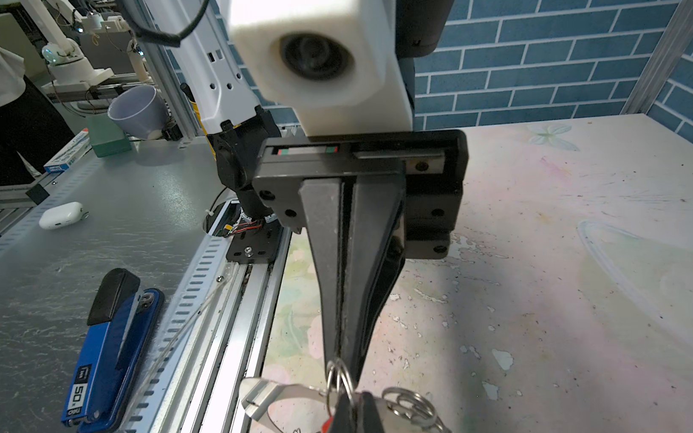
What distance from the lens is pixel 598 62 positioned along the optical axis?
600mm

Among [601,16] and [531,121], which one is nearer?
[601,16]

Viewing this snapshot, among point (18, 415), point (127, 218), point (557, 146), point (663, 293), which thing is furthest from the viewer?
point (557, 146)

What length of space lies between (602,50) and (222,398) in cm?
85.1

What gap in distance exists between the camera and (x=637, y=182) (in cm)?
45.4

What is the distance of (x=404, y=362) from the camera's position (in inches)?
11.22

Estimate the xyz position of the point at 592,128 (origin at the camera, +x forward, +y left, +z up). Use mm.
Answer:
(585, -495, 164)

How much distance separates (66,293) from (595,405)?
0.638m

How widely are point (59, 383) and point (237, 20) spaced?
43.1 cm

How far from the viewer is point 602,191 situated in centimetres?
44.6

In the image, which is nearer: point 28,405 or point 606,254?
point 28,405

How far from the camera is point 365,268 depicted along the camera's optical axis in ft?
0.381

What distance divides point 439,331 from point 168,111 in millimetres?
772

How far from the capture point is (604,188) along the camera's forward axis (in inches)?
17.81

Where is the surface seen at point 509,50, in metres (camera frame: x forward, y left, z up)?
(0.591, -0.324, 0.304)

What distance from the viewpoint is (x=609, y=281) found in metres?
0.330

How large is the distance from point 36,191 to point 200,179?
0.325 m

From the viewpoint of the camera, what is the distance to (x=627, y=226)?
38.9cm

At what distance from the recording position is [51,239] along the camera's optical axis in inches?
19.32

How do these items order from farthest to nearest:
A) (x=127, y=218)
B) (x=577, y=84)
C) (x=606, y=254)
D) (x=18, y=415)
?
1. (x=577, y=84)
2. (x=127, y=218)
3. (x=606, y=254)
4. (x=18, y=415)

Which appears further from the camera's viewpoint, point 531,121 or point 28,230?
point 531,121

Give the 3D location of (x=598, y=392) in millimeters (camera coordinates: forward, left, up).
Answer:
(248, -232, -151)

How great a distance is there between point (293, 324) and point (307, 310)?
0.076 feet
